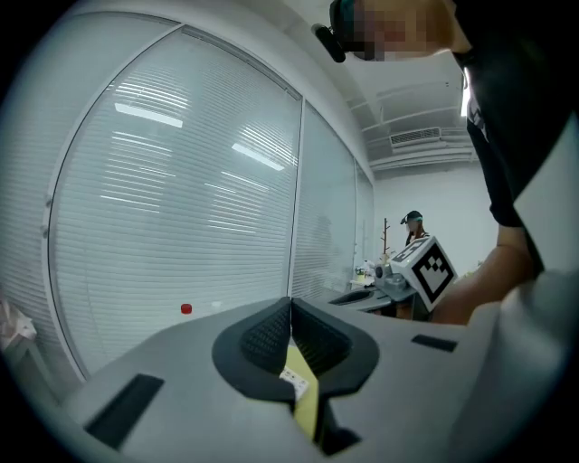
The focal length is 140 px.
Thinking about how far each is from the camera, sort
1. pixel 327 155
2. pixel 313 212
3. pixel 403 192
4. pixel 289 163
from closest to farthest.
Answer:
pixel 289 163 → pixel 313 212 → pixel 327 155 → pixel 403 192

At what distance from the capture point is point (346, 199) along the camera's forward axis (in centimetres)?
130.3

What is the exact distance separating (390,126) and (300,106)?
6.239 feet

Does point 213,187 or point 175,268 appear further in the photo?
point 213,187

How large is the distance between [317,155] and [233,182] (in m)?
0.709

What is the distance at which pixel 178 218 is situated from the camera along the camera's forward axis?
40.8 centimetres

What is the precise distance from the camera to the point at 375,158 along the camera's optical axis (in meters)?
2.059

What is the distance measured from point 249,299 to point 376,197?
257.5 centimetres

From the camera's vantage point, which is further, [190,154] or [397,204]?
[397,204]

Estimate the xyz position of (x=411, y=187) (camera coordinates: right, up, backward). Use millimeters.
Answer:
(2105, 750, -1841)

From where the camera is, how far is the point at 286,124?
0.747 meters

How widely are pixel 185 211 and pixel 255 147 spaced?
1.462 feet

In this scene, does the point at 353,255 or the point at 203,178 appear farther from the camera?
the point at 353,255

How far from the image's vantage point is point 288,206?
762 millimetres

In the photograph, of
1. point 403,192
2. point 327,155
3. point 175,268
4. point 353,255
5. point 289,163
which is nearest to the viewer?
point 175,268

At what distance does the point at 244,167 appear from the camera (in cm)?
57.9

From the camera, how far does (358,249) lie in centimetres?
155.6

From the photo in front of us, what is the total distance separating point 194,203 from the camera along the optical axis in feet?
1.459

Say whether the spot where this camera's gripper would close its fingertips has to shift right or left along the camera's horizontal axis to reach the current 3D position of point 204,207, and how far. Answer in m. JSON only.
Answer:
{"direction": "left", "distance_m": 0.333}

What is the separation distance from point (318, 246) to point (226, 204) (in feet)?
2.209

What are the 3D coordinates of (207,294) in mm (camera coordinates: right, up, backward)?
(-330, -257, -472)

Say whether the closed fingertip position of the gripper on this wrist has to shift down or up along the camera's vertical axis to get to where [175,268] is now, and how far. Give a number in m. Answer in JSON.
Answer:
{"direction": "down", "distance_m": 0.081}

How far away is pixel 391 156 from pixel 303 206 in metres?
2.230

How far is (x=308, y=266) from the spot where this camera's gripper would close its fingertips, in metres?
0.804

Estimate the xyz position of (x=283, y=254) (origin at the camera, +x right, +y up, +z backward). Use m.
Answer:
(-0.033, -0.131, -0.741)

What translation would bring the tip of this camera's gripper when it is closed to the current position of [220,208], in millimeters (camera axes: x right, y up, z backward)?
(-287, 144, -402)

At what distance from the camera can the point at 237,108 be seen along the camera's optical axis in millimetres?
527
